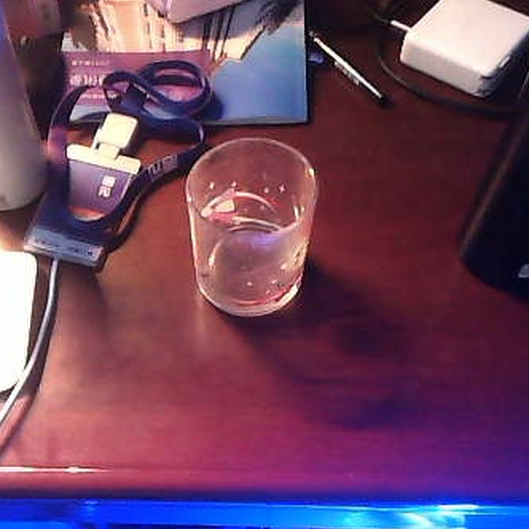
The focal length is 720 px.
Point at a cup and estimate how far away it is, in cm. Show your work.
Position in the image: (250, 190)
Endpoints: (250, 137), (250, 316)
Size in the image = 316 − 137 = 179 px
True size ≈ 11.6 cm
Depth = focal length × true size ÷ size in the image = 720 × 11.6 ÷ 179 = 46.7 cm
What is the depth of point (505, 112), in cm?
57.1
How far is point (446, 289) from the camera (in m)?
0.50
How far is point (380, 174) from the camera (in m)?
0.55
